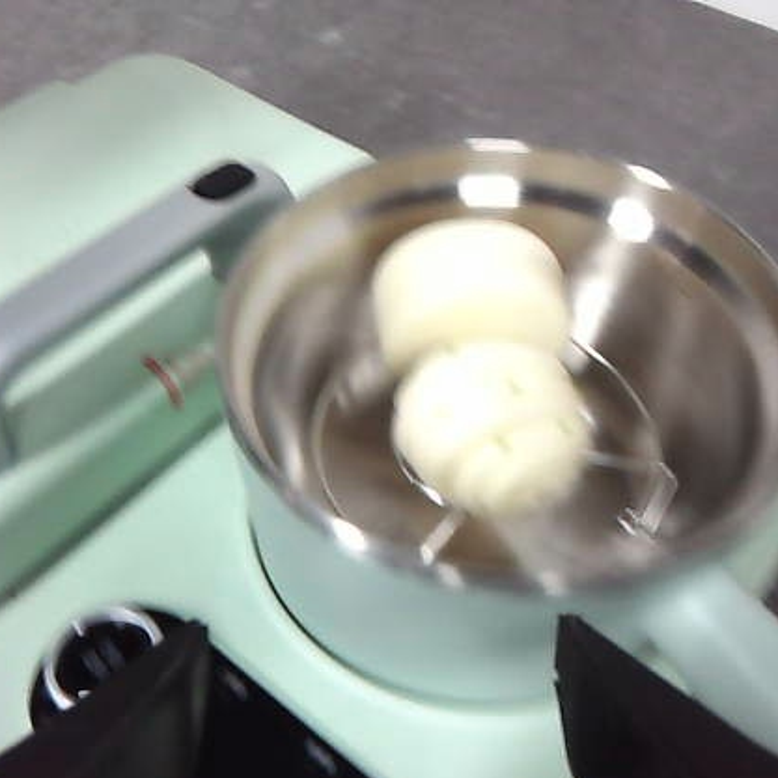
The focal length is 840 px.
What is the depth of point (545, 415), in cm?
22.5
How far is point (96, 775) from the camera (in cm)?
8.4
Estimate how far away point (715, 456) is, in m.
0.234
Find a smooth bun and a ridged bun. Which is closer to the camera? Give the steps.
Smooth bun: at (471, 284), depth ≈ 25.0 cm
Ridged bun: at (495, 422), depth ≈ 22.2 cm
Comparison: 22.2 < 25.0
Closer: ridged bun
